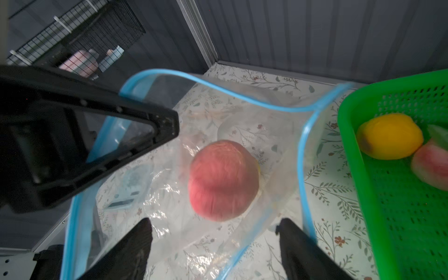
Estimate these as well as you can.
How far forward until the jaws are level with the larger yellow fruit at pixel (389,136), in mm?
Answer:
151 millimetres
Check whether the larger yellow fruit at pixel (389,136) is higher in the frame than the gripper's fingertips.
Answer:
Yes
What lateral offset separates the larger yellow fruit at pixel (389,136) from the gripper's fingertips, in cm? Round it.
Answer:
Right by 26 centimetres
